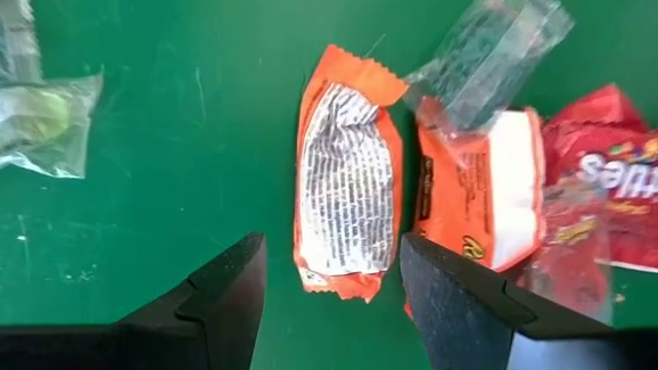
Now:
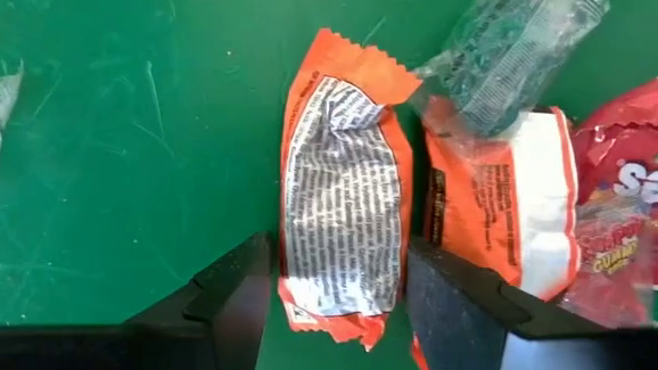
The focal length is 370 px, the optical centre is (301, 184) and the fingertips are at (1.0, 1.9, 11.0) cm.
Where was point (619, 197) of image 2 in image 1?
[581, 182]
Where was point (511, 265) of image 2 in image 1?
[486, 233]
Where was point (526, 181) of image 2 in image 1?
[500, 167]
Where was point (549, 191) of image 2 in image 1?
[519, 175]
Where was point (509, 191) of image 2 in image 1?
[486, 175]
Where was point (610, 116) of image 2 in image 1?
[572, 115]
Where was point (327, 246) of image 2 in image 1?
[334, 217]
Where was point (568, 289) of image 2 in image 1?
[534, 255]
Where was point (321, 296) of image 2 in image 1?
[329, 259]
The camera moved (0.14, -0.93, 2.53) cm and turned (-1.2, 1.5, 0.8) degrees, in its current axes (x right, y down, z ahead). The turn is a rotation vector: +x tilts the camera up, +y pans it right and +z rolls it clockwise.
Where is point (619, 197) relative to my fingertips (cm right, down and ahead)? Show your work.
In image 1: (581, 182)
Lens distortion: small
Corrected for the turn = (581, 182) rotated by (1.2, -1.5, -0.8) degrees = (566, 171)
Parallax in x = 566 - 619 = -53 px
Pixels from centre = 566 - 301 = 265 px
Depth = (focal length × move right - pixels from centre × move ahead) / parallax = (370 × 0.14 - 265 × 2.53) / (-53) = (51.8 - 670.45) / (-53) = -618.65 / (-53) = 11.7 cm
Right of the camera = (x - centre x) × depth / focal length = (619 - 301) × 11.7 / 370 = 10.1 cm
Down from the camera = (y - centre y) × depth / focal length = (197 - 184) × 11.7 / 370 = 0.4 cm
From the fingertips = (right, down, depth) - fingertips = (10.1, 0.4, 11.7) - (1.0, 1.9, 11.0) = (9.1, -1.5, 0.7) cm
Between the fingers? no
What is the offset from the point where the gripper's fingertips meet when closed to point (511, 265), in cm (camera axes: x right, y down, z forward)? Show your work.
In image 1: (486, 233)
Lens distortion: small
Corrected for the turn = (486, 233) rotated by (1.2, -1.5, -0.8) degrees = (474, 222)
Parallax in y = 222 - 265 = -43 px
Pixels from centre = 222 - 184 = 38 px
Depth = (focal length × move down - pixels from centre × move ahead) / parallax = (370 × (-0.93) - 38 × 2.53) / (-43) = (-344.1 - 96.14) / (-43) = -440.24 / (-43) = 10.2 cm
Right of the camera = (x - centre x) × depth / focal length = (511 - 301) × 10.2 / 370 = 5.8 cm
Down from the camera = (y - centre y) × depth / focal length = (265 - 184) × 10.2 / 370 = 2.2 cm
From the fingertips = (right, down, depth) - fingertips = (5.8, 2.2, 10.2) - (1.0, 1.9, 11.0) = (4.8, 0.3, -0.8) cm
Between the fingers? maybe
